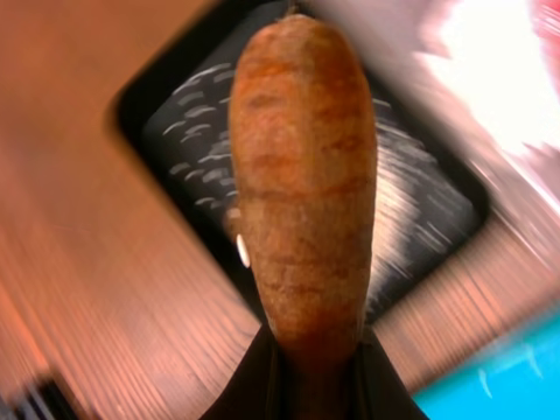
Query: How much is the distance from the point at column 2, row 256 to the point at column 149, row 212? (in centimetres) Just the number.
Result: 16.5
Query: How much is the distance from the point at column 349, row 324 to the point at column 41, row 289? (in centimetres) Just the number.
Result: 39.7
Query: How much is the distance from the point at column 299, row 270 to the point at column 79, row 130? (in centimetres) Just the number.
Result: 37.0
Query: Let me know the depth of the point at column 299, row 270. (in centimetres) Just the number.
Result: 7.1
